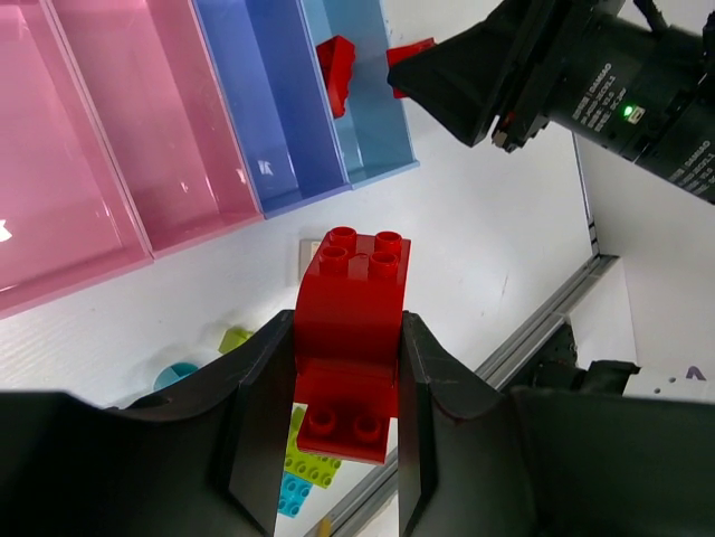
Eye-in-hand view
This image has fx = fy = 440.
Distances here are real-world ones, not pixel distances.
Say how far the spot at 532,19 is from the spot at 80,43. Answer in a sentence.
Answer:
The segment joining the spot at 532,19 and the spot at 80,43 has a length of 27.4 centimeters.
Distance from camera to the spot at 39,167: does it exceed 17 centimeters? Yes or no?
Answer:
yes
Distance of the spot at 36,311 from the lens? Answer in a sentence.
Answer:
From the viewpoint of this photo, the spot at 36,311 is 28.3 centimeters away.
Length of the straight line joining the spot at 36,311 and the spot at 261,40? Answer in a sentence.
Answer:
Taking depth into account, the spot at 36,311 and the spot at 261,40 are 25.4 centimeters apart.
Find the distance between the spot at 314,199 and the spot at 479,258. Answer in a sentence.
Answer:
distance from the spot at 314,199 to the spot at 479,258 is roughly 29.4 centimeters
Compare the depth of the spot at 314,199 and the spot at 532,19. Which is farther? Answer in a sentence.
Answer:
Of the spot at 314,199 and the spot at 532,19, the more remote from the camera is the spot at 314,199.
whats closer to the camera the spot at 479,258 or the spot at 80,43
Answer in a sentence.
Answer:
Of the spot at 479,258 and the spot at 80,43, the lower depth value goes to the spot at 80,43.
